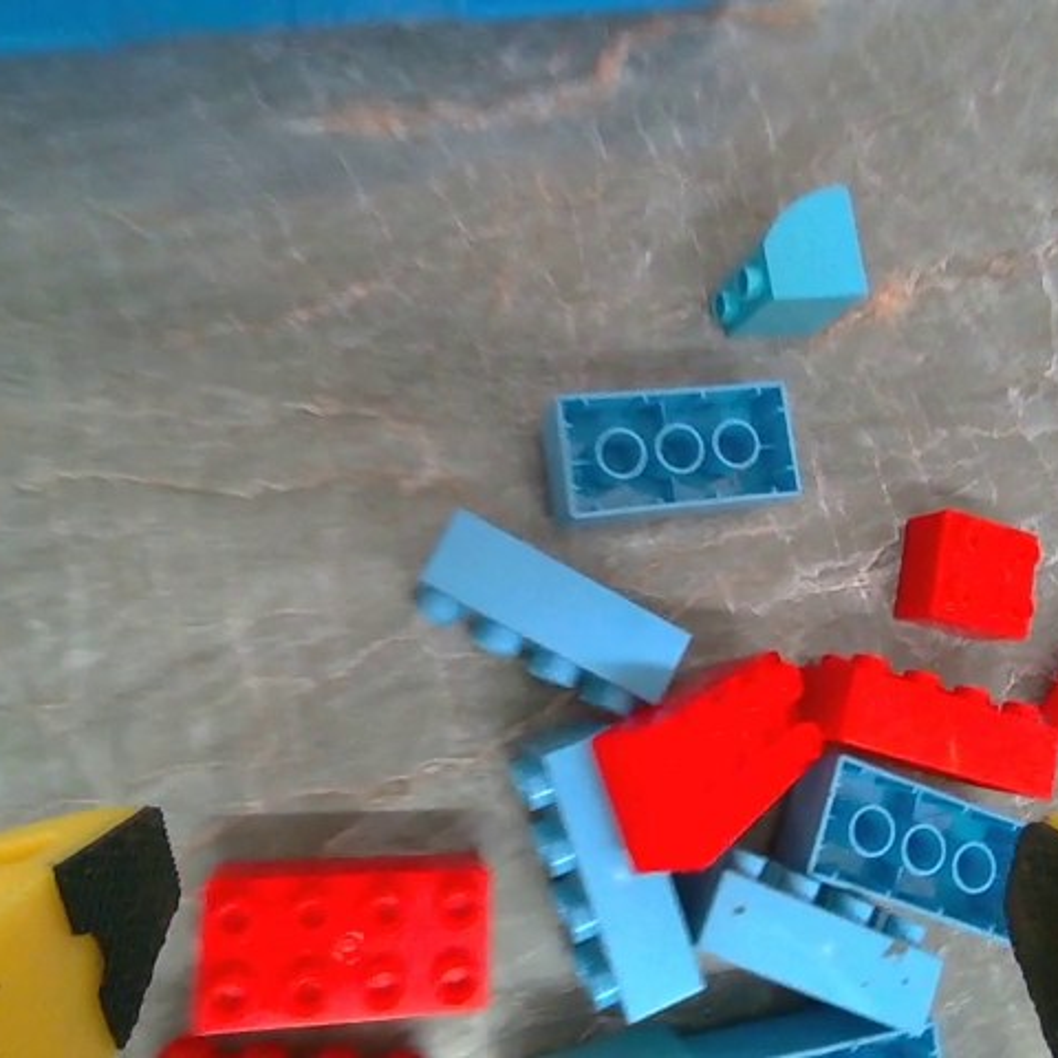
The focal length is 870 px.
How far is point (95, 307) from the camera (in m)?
0.22
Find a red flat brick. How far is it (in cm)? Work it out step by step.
Pixel: (340, 944)
Edge pixels: (198, 951), (491, 931)
Apparent span = sqrt((491 - 198)**2 + (951 - 931)**2) = 294 px
Physical span ~ 6.3 cm
Depth = focal length * physical span / apparent span = 870 * 6.3 / 294 = 18.6 cm
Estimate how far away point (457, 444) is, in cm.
23.4
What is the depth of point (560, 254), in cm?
24.9
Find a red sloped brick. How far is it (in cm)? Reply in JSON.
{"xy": [708, 757], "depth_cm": 19.4}
